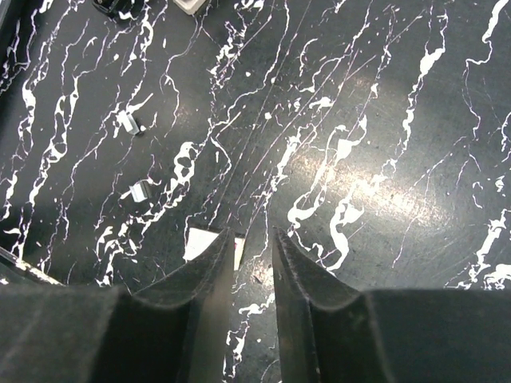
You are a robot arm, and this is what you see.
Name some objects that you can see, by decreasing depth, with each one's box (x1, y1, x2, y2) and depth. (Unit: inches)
- small gray block: [129, 180, 151, 203]; 13.1 in
- small gray block: [117, 111, 141, 135]; 13.0 in

